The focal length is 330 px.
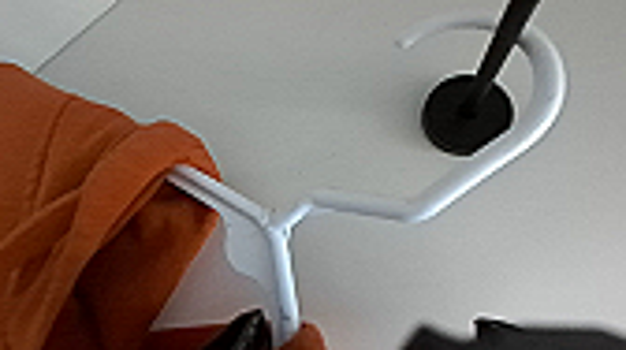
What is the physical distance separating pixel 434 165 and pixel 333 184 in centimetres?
5.6

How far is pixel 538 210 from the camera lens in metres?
0.17

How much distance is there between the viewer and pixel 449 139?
0.18 m

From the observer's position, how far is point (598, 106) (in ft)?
0.58

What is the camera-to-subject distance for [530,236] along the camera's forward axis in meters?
0.17

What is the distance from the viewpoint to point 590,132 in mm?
175

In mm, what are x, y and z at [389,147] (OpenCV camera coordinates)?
(45, -21, 187)

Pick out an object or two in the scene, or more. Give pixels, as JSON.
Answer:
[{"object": "black rail", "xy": [497, 46]}, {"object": "white hanger", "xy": [281, 236]}]

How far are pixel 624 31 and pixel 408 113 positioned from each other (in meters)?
0.13

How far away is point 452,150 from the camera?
179mm

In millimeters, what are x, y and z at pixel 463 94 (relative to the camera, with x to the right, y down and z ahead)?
(85, -49, 182)

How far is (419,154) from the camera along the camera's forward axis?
184mm

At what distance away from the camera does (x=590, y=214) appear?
16.8 centimetres

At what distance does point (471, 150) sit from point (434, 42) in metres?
0.07

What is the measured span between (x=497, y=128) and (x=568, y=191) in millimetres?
48
